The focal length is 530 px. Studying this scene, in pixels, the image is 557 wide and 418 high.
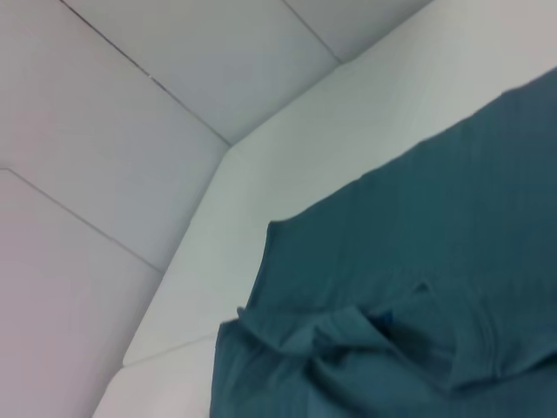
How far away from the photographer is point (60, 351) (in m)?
0.916

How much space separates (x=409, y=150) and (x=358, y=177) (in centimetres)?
8.3

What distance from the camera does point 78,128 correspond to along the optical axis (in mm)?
1033

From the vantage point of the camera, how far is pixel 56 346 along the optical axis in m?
0.914

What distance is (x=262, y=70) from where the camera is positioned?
1.059 m

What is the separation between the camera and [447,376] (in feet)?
1.262

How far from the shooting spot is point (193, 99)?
3.839 feet

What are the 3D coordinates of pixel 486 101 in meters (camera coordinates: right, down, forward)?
(0.217, -0.118, 0.571)

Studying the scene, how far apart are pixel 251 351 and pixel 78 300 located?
1.573 feet

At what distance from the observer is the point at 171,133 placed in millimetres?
1168

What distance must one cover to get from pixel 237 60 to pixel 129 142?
11.03 inches

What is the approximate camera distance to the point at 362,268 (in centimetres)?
55.0

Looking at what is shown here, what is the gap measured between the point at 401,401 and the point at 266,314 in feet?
0.852

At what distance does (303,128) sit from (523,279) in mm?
621

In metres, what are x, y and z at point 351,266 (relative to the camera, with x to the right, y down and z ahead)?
(0.073, 0.059, 0.568)

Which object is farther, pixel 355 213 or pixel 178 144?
pixel 178 144

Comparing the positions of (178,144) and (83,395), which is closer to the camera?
(83,395)

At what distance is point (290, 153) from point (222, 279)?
25.9cm

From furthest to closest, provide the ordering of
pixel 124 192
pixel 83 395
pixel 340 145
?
pixel 124 192 → pixel 83 395 → pixel 340 145

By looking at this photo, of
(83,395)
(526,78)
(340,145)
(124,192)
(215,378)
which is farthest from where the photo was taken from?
(124,192)

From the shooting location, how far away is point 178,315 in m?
0.864

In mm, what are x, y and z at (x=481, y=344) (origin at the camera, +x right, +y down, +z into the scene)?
(141, 95, 380)
